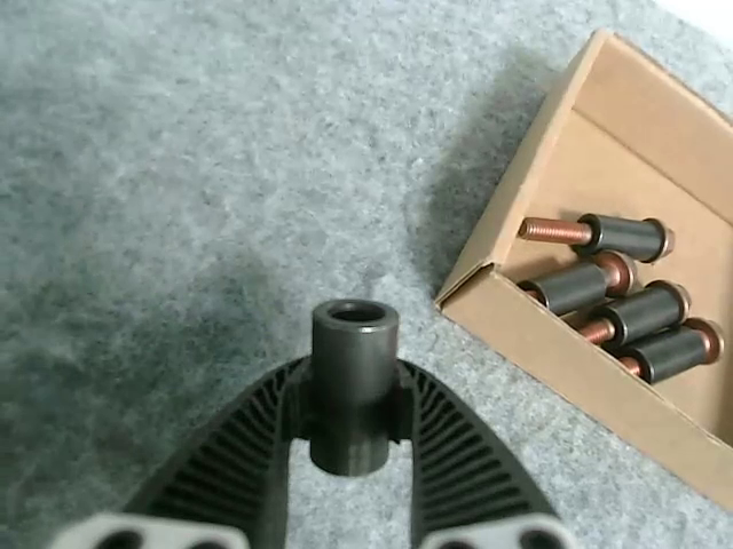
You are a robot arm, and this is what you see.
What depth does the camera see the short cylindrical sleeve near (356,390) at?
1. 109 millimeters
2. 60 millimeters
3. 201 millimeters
1.

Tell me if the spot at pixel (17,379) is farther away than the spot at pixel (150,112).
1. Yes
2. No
2.

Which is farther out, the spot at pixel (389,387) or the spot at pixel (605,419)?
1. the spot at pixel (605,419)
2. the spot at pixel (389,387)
1.

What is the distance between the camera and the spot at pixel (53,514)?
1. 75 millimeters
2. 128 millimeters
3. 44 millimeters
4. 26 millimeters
2.

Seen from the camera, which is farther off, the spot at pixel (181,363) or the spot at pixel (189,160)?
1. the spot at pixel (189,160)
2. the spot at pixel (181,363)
1.

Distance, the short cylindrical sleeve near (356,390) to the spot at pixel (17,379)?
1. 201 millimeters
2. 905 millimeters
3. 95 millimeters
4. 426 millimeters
3.

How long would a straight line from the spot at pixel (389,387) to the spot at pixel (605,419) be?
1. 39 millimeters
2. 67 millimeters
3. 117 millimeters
3.

